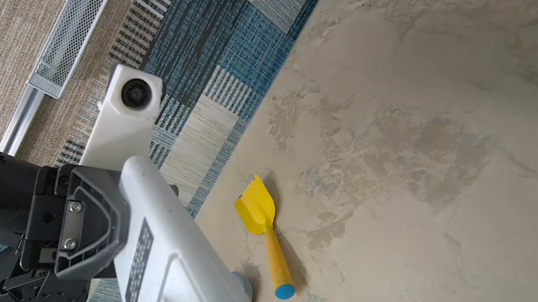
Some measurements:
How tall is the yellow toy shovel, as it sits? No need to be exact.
3 cm.

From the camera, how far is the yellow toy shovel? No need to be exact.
51 cm.

